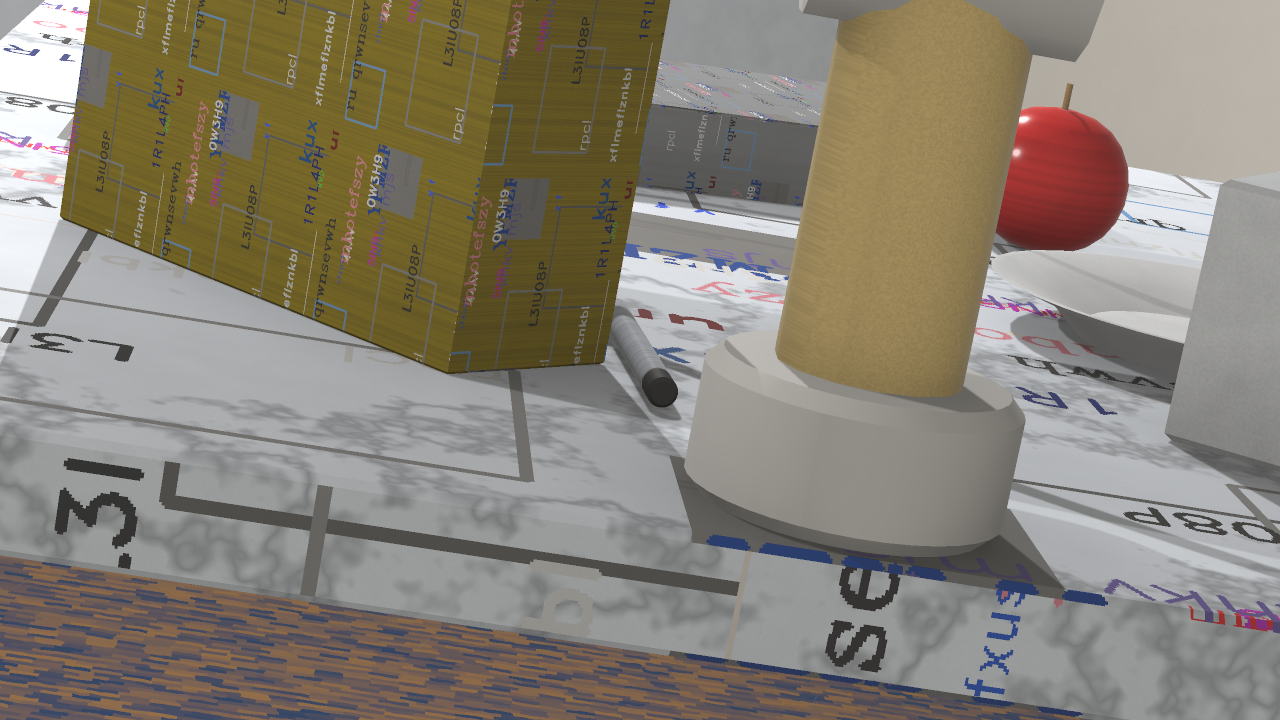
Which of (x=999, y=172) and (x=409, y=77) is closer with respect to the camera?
(x=999, y=172)

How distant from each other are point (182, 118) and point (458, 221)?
0.11 m

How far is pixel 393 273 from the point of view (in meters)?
0.79

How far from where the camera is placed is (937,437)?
0.68m

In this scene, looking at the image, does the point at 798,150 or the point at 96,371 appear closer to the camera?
the point at 96,371

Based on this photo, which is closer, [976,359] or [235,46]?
[235,46]

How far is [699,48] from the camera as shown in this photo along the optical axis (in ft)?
15.09

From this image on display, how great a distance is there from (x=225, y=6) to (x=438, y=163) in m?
0.10

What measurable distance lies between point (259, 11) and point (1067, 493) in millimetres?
257

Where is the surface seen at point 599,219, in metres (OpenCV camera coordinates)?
(-0.011, -0.038, 0.808)

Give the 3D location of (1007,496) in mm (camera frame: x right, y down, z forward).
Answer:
(87, 32, 706)

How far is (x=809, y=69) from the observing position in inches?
186.41

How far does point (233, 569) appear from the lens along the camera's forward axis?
2.194 ft

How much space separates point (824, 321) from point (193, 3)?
24.4 cm

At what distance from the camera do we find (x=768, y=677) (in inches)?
120.79

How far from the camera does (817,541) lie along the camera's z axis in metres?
0.69

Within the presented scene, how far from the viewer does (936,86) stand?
67.4 centimetres
